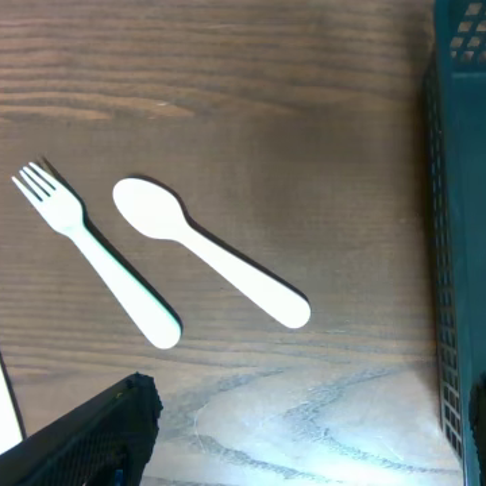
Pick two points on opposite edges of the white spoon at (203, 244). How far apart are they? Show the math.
Real size: about 16.5 cm
Edge pixels: (115, 185), (309, 315)
Apparent size = sqrt((309 - 115)^2 + (315 - 185)^2) = 234 px
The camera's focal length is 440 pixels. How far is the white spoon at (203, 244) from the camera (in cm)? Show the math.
Depth = focal length * real size / apparent size = 440 * 16.5 / 234 = 31.0 cm
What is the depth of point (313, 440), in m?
0.297
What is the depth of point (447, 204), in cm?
23.3
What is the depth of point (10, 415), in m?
0.295
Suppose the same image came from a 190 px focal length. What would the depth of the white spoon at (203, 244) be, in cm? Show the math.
Depth = focal length * real size / apparent size = 190 * 16.5 / 234 = 13.4 cm
